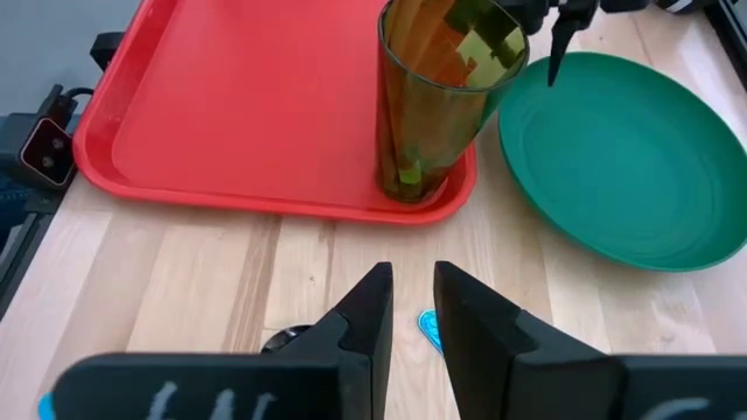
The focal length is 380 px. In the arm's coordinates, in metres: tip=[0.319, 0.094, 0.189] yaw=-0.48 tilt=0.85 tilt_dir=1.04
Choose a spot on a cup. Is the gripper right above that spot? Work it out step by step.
Cup: pixel (452, 41)
Going straight down, the gripper lands at: (375, 360)
Offset right in the image ≈ 0.045 m
Offset up in the image ≈ 0.187 m
Image right, in the arm's axes = (cos(yaw), sin(yaw)) = (cos(-0.48), sin(-0.48)) = (0.887, -0.462)
Image up, in the arm's axes = (-sin(yaw), cos(yaw)) = (0.462, 0.887)
Move = offset right × image right + offset up × image up = 0.045 × (0.887, -0.462) + 0.187 × (0.462, 0.887) = (0.126, 0.145) m
Goal = tip + move = (0.319, 0.094) + (0.126, 0.145) = (0.445, 0.239) m
Length of the move = √(0.126² + 0.145²) = 0.192 m
Lined up (within 0.02 m)? 0.192 ≥ 0.02, so no
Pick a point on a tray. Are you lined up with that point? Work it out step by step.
Tray: pixel (227, 123)
Going straight down, the gripper lands at: (375, 360)
Offset right in the image ≈ -0.143 m
Offset up in the image ≈ 0.211 m
Image right, in the arm's axes = (cos(yaw), sin(yaw)) = (cos(-0.48), sin(-0.48)) = (0.887, -0.462)
Image up, in the arm's axes = (-sin(yaw), cos(yaw)) = (0.462, 0.887)
Move = offset right × image right + offset up × image up = -0.143 × (0.887, -0.462) + 0.211 × (0.462, 0.887) = (-0.029, 0.253) m
Goal = tip + move = (0.319, 0.094) + (-0.029, 0.253) = (0.290, 0.347) m
Length of the move = √((-0.029)² + 0.253²) = 0.255 m
Lined up (within 0.02 m)? 0.255 ≥ 0.02, so no
